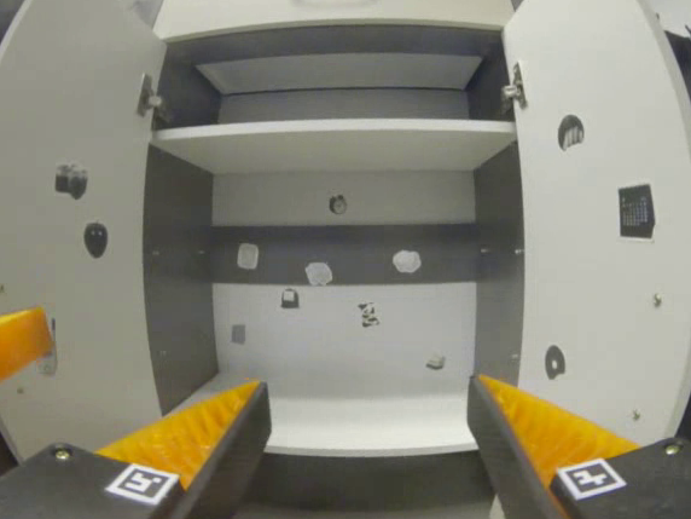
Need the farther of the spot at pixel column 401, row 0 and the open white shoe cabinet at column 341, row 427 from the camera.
The open white shoe cabinet at column 341, row 427
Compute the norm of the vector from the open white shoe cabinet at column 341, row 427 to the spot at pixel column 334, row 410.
Approx. 6.5 centimeters
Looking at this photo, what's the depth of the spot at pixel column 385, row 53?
Approx. 51.0 centimeters
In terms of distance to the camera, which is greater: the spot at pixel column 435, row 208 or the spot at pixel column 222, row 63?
The spot at pixel column 435, row 208
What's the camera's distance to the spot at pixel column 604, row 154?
Approx. 25.4 centimeters
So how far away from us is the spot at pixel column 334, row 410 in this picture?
Approx. 56.6 centimeters
